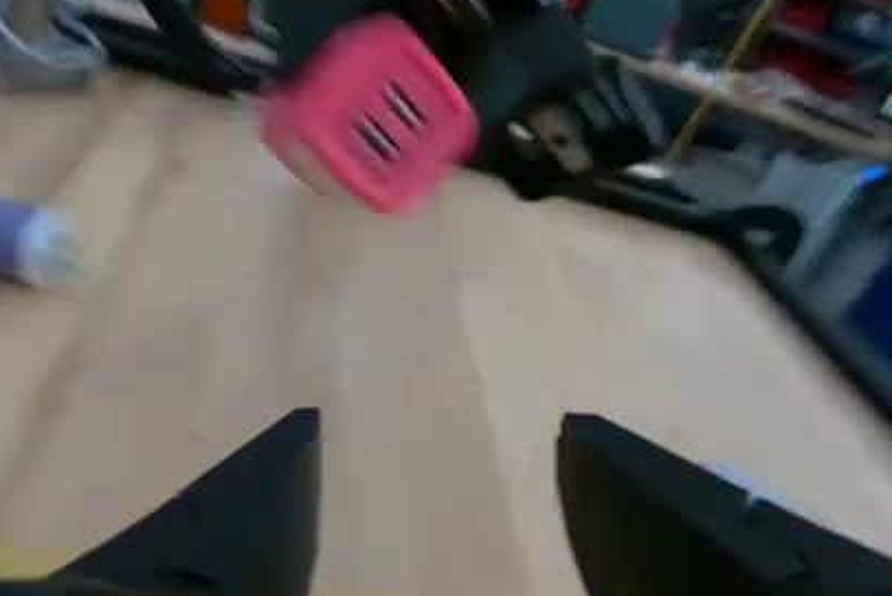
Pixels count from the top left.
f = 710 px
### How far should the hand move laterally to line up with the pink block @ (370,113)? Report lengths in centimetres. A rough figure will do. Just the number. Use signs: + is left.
1

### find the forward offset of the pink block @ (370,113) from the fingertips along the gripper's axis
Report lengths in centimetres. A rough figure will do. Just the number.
6

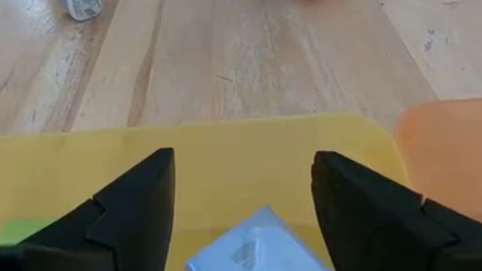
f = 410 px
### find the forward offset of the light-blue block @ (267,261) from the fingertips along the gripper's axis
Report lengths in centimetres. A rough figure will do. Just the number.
3

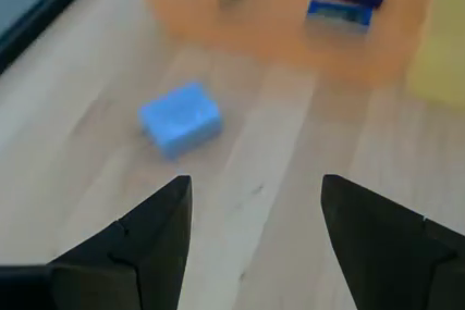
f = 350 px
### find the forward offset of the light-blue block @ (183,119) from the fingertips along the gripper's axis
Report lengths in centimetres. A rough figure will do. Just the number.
17

